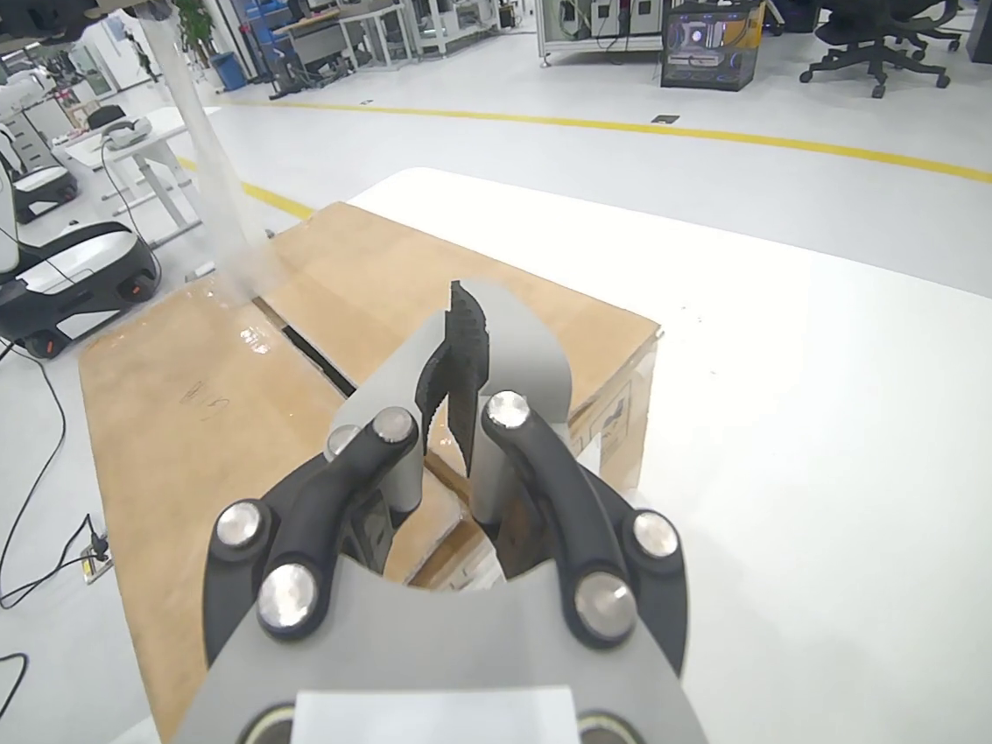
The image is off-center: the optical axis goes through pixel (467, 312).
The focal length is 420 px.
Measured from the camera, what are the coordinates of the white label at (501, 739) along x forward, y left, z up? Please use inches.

[1.9, -0.2, -2.0]

